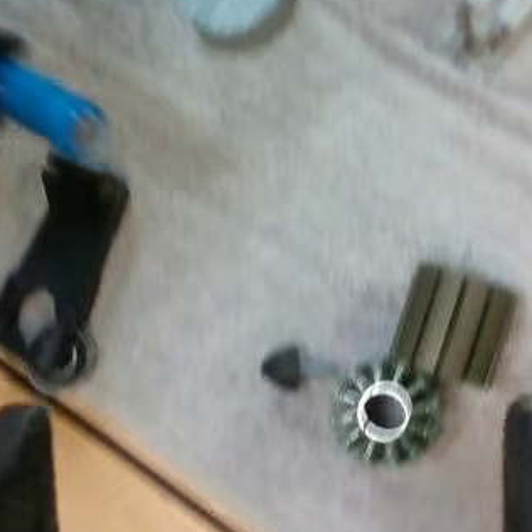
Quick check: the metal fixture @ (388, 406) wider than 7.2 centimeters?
No.
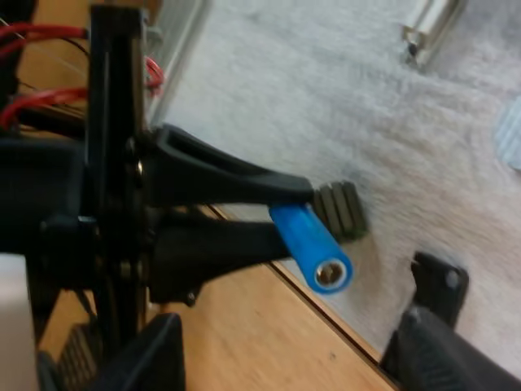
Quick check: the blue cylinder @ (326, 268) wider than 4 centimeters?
No.
